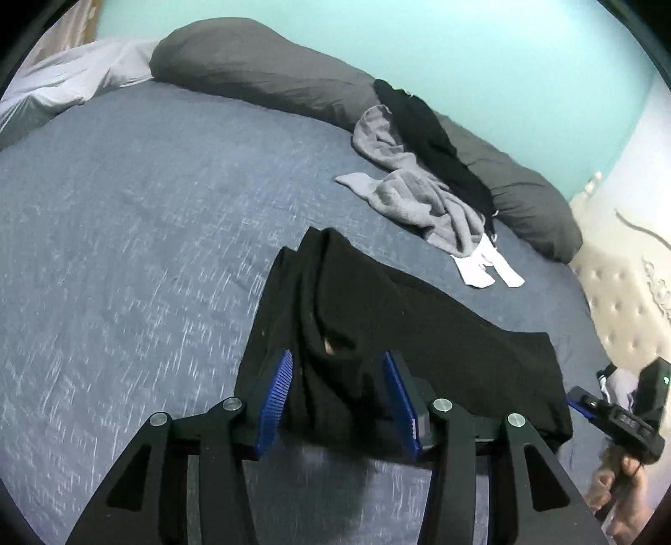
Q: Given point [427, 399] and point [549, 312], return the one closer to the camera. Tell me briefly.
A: Looks like point [427, 399].
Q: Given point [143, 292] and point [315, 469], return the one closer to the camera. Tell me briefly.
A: Looks like point [315, 469].
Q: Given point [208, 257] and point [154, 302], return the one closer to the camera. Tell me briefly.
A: Looks like point [154, 302].
